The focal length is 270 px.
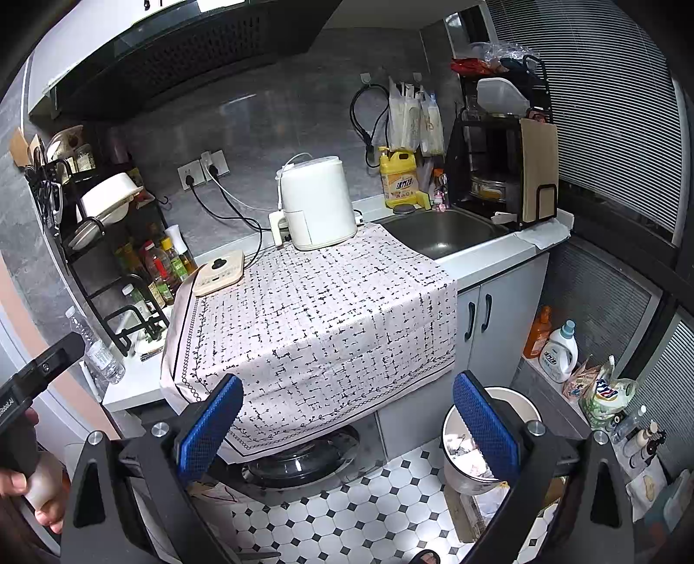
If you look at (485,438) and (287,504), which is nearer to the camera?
(485,438)

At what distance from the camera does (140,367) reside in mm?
501

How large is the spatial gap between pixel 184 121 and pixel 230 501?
1581 millimetres

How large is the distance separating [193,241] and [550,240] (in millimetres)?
1188

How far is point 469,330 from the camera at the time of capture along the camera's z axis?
0.670m

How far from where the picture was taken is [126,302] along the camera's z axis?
0.615 metres

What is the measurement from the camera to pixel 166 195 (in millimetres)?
730

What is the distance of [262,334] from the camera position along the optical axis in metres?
0.522

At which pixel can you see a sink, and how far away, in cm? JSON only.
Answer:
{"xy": [443, 229], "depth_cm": 92.2}

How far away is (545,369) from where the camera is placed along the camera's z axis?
0.827 m

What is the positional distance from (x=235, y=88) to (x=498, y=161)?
1.009m

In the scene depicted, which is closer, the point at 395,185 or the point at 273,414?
the point at 273,414

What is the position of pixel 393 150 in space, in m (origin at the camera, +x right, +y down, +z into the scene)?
(0.172, -0.540, 0.870)

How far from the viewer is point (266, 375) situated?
0.501 metres

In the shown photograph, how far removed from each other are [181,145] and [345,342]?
832mm

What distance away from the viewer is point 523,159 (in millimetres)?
516

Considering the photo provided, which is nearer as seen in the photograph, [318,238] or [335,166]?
[335,166]

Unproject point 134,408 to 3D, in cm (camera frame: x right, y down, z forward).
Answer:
(-52.7, 27.5, 46.1)
